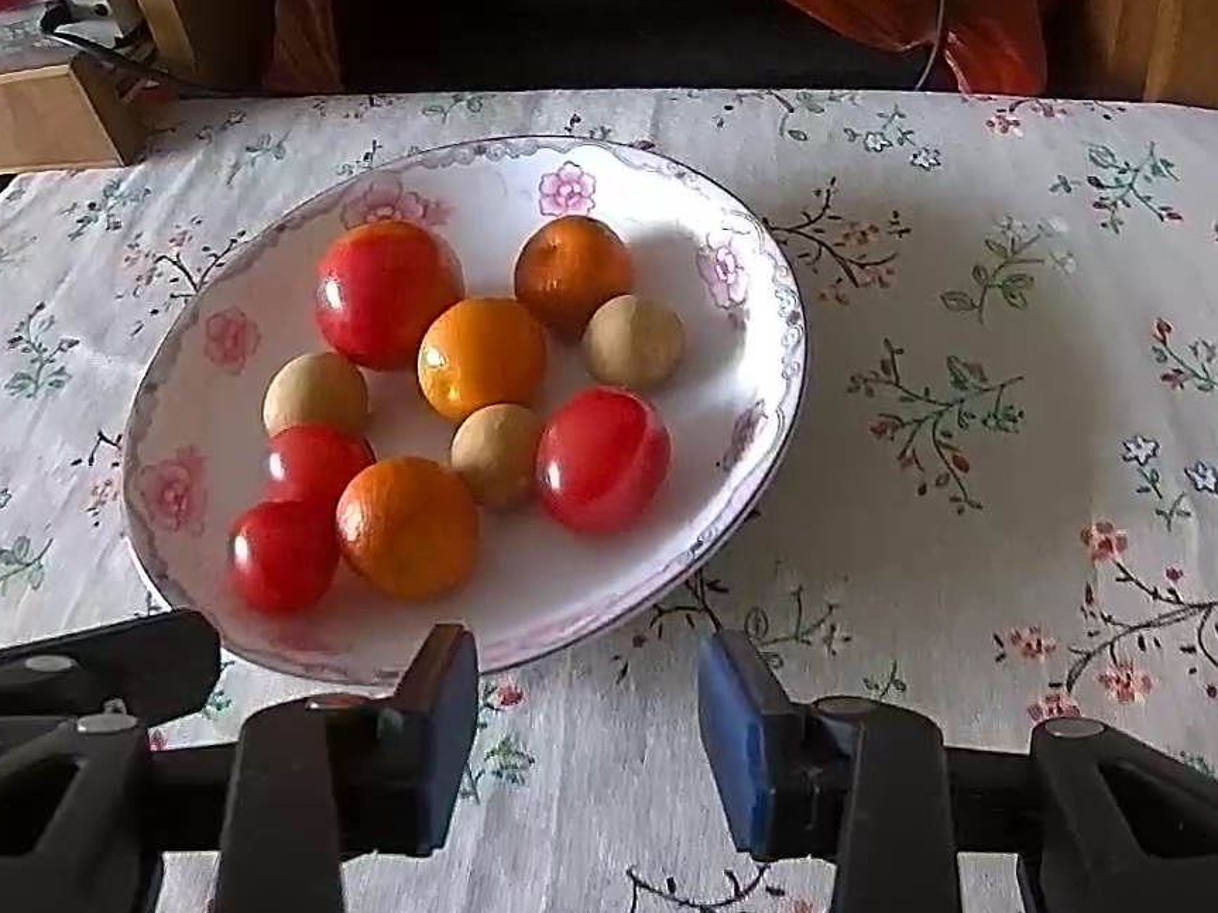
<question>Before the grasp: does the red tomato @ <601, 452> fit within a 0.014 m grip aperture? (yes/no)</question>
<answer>no</answer>
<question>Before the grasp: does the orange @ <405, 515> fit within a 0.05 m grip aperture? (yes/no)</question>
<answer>yes</answer>
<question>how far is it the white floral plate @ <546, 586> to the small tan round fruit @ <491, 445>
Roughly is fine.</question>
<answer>0.04 m</answer>
